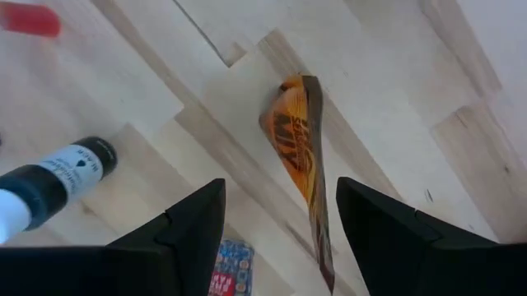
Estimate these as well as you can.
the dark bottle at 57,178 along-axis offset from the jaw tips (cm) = 5
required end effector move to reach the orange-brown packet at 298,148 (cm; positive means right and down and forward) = [+1, +0, +4]
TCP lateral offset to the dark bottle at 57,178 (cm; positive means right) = -13
